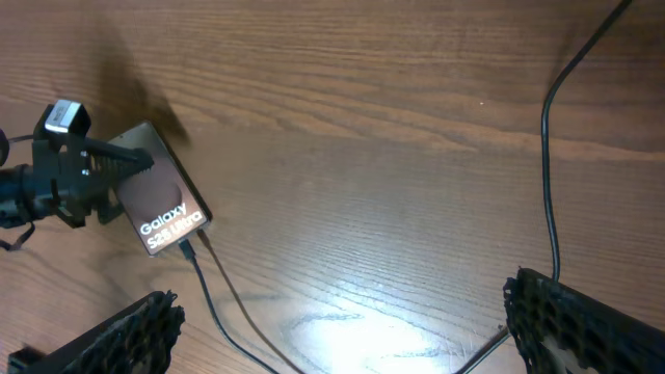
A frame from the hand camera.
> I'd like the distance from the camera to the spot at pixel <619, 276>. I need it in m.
0.267 m.
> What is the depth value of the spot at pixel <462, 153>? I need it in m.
0.308 m.
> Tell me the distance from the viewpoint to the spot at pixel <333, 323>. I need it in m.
0.350 m.
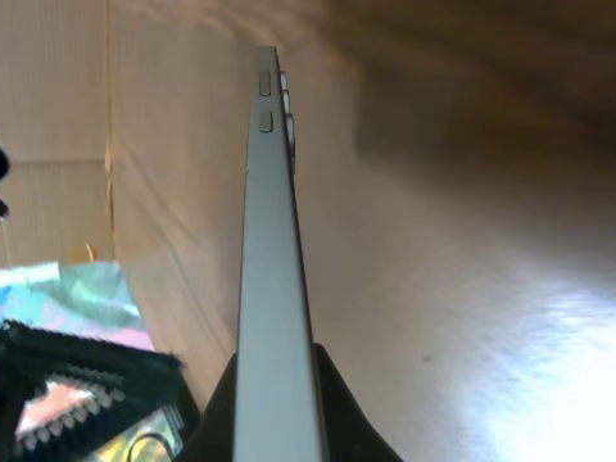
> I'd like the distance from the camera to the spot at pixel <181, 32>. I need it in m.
0.359 m.
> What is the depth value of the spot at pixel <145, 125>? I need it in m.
0.488 m.
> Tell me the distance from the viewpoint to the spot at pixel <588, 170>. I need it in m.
0.123 m.
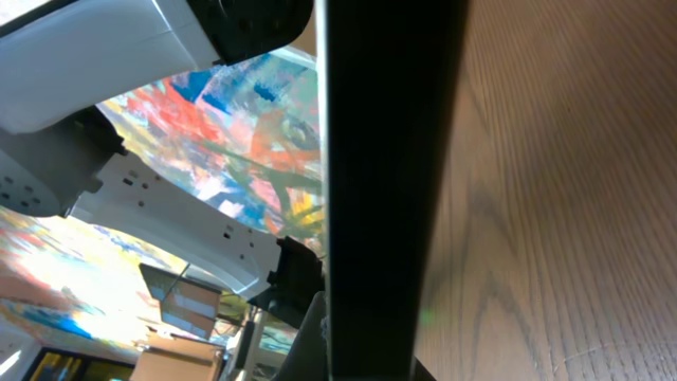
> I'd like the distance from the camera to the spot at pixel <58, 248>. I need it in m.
1.978 m.
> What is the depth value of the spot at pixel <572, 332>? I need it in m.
0.203 m.
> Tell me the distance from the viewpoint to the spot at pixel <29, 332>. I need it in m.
3.809 m.
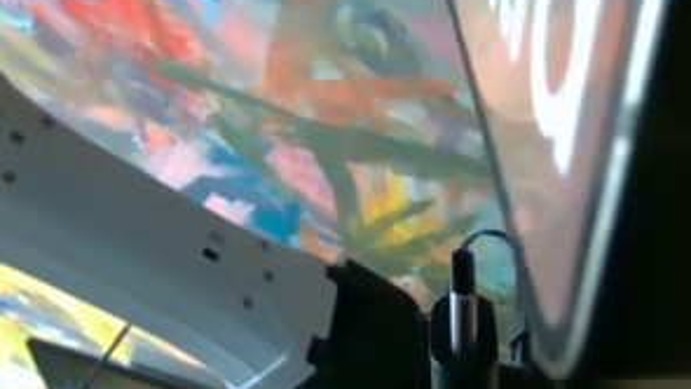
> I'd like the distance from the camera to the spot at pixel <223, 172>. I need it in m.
1.274 m.
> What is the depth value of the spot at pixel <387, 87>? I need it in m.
1.032 m.
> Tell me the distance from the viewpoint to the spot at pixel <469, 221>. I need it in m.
1.245 m.
